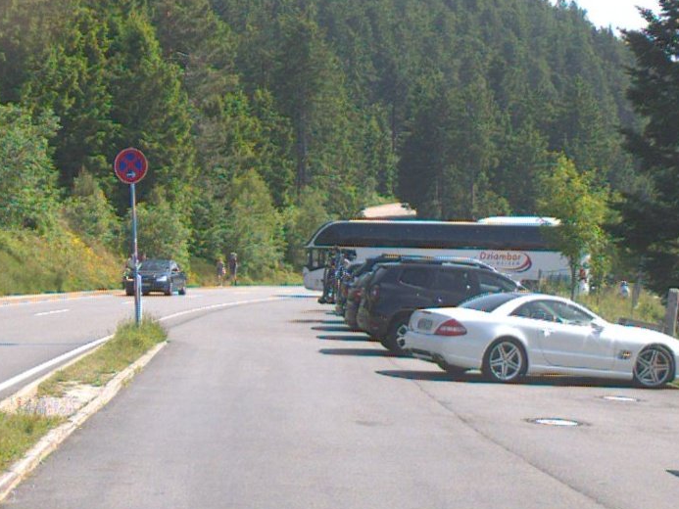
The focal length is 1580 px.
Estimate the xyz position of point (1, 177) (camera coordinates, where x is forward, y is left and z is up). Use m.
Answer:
(71.48, 15.40, 3.33)

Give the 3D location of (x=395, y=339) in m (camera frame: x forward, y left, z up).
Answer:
(27.87, -0.98, -1.42)

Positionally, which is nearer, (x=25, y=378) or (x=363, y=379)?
(x=25, y=378)

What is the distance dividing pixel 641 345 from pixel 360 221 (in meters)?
48.6

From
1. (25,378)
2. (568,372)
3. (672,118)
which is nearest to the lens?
(25,378)

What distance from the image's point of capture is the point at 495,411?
1821cm

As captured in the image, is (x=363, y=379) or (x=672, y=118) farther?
(x=672, y=118)

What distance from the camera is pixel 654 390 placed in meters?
23.4

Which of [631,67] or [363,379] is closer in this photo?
[363,379]

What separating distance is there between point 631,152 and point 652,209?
5.92 ft

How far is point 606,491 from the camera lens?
11499 mm

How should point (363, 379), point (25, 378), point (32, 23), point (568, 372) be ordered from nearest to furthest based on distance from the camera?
1. point (25, 378)
2. point (363, 379)
3. point (568, 372)
4. point (32, 23)

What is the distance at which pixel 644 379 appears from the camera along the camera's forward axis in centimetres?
2440

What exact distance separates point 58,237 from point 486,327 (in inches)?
2219

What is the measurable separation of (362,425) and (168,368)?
24.0 feet

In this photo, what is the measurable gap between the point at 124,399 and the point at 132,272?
193 ft

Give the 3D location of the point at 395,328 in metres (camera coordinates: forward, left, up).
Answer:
(27.88, -0.98, -1.24)

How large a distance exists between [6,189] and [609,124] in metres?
37.0

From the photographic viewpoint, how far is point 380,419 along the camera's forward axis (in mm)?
16654

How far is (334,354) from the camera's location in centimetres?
2710

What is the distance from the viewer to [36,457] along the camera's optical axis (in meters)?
11.8

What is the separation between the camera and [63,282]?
226 ft

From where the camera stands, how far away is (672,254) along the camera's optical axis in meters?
38.2
